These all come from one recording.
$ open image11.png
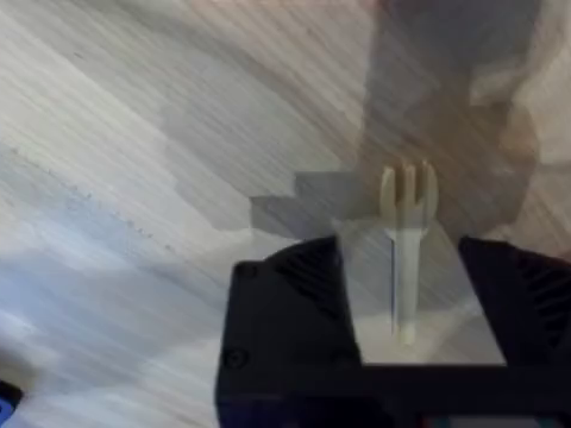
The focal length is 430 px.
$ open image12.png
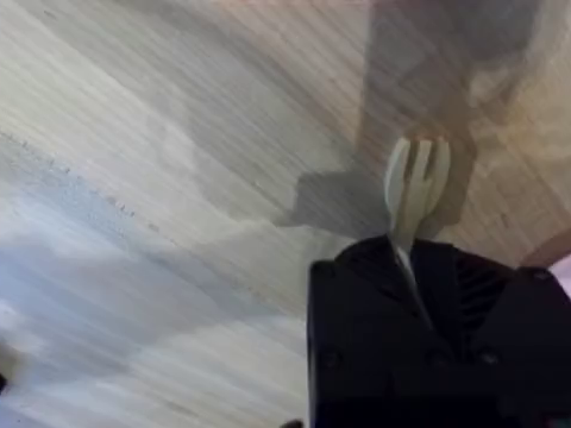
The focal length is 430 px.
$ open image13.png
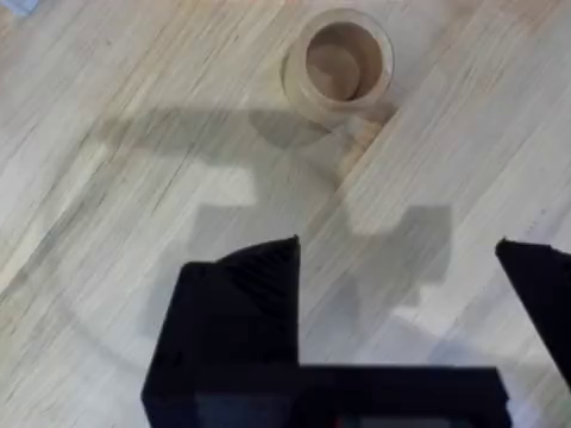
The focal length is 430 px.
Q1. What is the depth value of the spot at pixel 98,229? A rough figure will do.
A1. 300 millimeters

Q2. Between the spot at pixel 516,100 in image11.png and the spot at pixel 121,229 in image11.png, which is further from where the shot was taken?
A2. The spot at pixel 121,229 in image11.png

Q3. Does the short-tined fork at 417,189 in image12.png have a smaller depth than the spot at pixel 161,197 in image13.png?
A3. Yes

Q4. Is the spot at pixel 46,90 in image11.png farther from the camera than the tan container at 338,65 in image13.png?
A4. No

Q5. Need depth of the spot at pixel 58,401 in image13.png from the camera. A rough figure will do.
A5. 310 millimeters

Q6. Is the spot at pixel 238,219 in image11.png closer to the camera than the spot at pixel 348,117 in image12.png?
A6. No

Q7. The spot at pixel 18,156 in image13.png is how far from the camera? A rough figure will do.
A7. 291 millimeters

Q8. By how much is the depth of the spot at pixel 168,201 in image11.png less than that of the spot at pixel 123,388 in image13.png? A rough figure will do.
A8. 119 millimeters

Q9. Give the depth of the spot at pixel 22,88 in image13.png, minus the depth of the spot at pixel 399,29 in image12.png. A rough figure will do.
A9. 134 millimeters

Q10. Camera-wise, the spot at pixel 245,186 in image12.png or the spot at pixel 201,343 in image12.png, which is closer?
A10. The spot at pixel 245,186 in image12.png

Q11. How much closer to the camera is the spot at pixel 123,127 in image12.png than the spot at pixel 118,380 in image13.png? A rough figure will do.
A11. 140 millimeters

